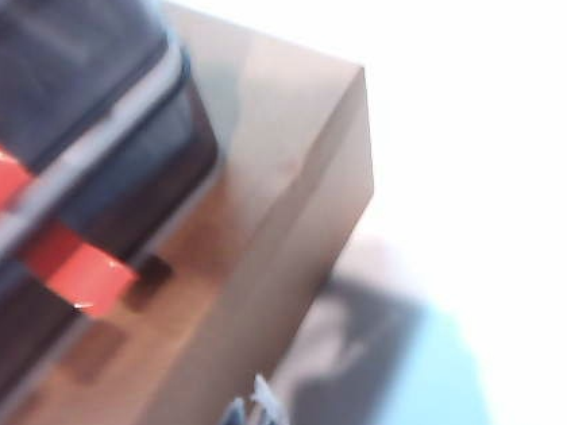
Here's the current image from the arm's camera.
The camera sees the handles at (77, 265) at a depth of 16 cm.
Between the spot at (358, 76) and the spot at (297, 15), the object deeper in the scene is the spot at (297, 15).
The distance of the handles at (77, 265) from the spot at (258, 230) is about 6 cm.
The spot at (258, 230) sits 20 cm from the camera.
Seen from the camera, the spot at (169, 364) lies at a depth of 18 cm.
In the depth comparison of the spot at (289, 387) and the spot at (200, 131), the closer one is the spot at (200, 131).
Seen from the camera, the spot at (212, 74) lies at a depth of 23 cm.
